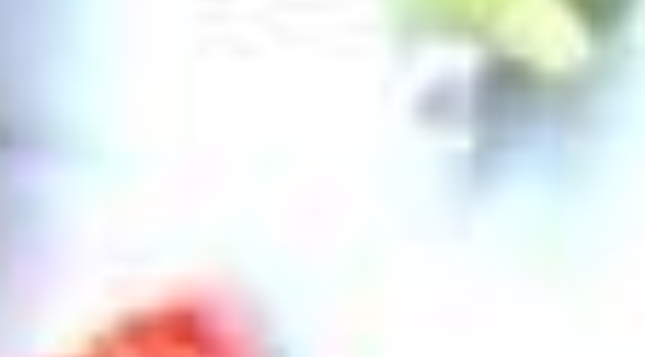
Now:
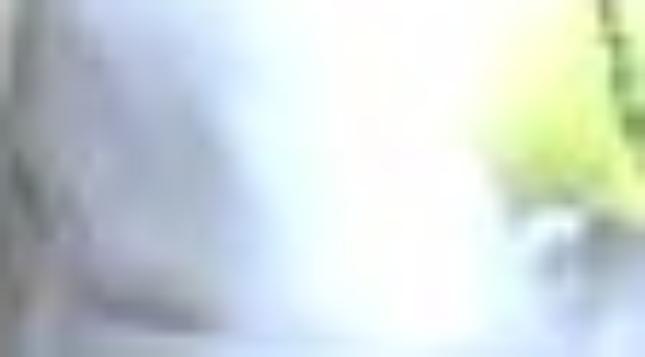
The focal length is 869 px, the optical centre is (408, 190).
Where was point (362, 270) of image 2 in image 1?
[214, 88]
